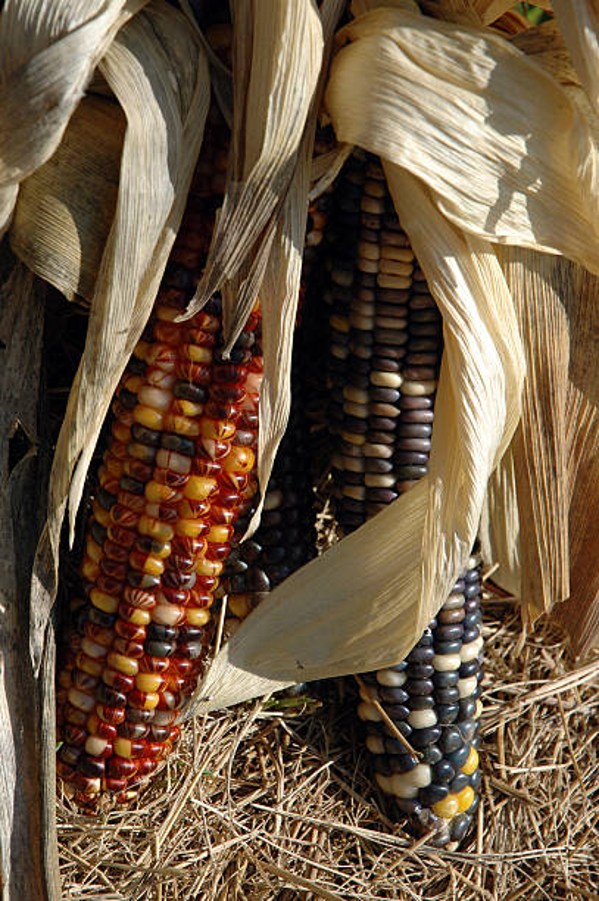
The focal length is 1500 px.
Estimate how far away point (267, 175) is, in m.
0.358
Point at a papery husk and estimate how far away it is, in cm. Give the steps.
Position in the image: (415, 524)
Edges: (309, 679), (499, 268)
Size in pixels = √((499 - 309)² + (679 - 268)²) = 453 px
Actual size ≈ 11.9 cm
Depth = focal length · actual size / size in pixels = 1500 · 11.9 / 453 = 39.4 cm
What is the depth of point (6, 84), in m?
0.342
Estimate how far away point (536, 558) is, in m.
0.412
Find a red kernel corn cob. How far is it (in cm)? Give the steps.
Position in the image: (155, 541)
Edges: (93, 806), (195, 214)
Size in pixels = √((195 - 93)² + (806 - 214)²) = 601 px
Actual size ≈ 15.7 cm
Depth = focal length · actual size / size in pixels = 1500 · 15.7 / 601 = 39.2 cm
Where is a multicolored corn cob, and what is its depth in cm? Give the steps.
Position in the image: (384, 471)
Edges: (355, 153), (443, 842)
Size in pixels = √((443 - 355)² + (842 - 153)²) = 695 px
Actual size ≈ 18.9 cm
Depth = focal length · actual size / size in pixels = 1500 · 18.9 / 695 = 40.8 cm
